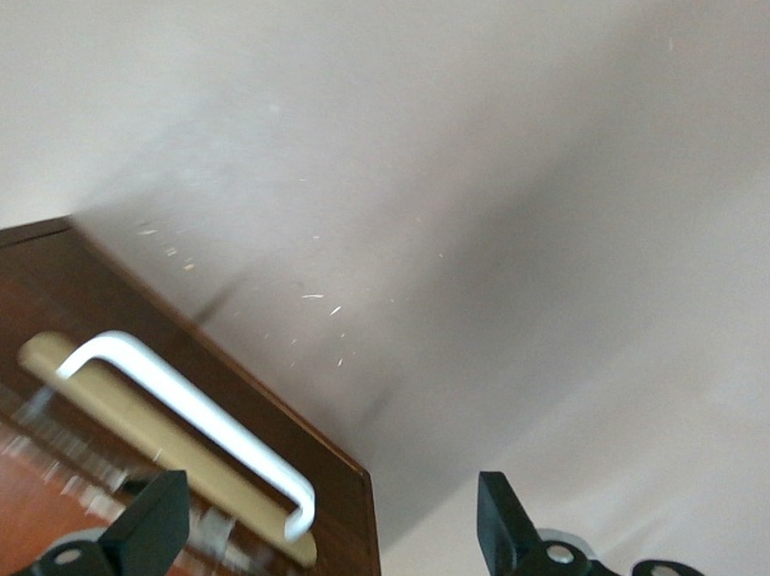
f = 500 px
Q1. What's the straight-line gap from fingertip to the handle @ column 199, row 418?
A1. ~0.135 m

